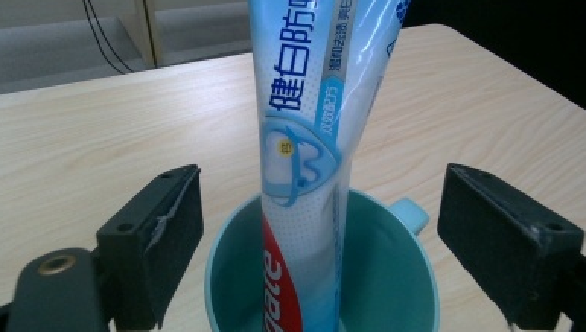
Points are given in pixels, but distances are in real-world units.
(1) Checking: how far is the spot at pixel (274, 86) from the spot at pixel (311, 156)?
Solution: 2.5 cm
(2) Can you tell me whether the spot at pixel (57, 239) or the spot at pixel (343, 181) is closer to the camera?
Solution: the spot at pixel (343, 181)
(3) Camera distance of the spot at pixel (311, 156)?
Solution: 10.3 cm
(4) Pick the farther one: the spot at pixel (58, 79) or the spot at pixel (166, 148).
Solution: the spot at pixel (58, 79)
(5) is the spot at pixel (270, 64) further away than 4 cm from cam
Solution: yes
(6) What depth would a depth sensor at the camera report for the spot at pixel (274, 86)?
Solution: 10.3 cm
